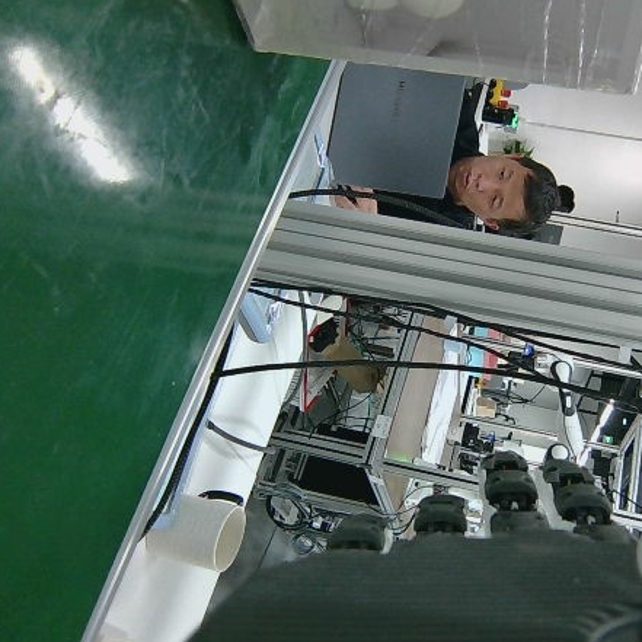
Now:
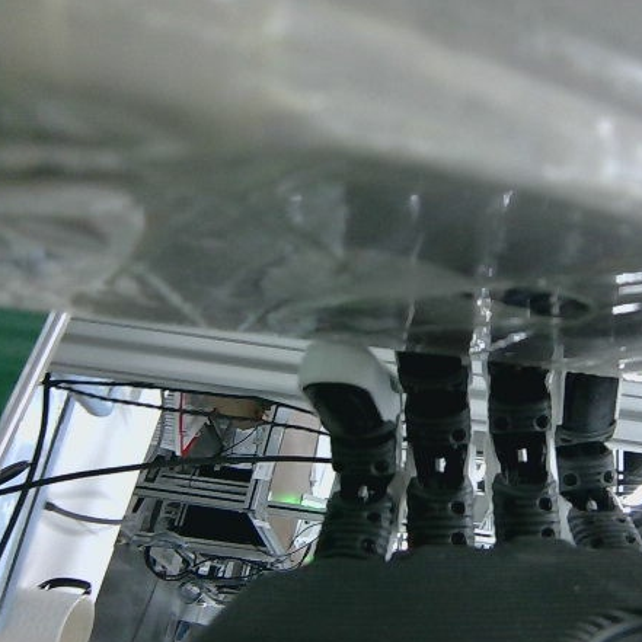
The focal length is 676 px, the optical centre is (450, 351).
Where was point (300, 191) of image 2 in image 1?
out of view
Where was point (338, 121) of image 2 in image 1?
out of view
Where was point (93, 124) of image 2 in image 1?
out of view
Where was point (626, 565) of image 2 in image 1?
on the gripper
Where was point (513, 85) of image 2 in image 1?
out of view
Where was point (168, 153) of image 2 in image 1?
out of view
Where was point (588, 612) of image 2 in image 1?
on the gripper
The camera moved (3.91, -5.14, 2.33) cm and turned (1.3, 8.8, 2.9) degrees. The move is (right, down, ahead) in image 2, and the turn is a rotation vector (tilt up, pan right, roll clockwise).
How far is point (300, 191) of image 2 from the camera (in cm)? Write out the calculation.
Same point in image 1: out of view, so can't triangulate
Depth by eye ≈ 8.0 cm
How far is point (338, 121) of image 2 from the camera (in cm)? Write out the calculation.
Same point in image 1: out of view, so can't triangulate
Depth by eye ≈ 7.1 cm
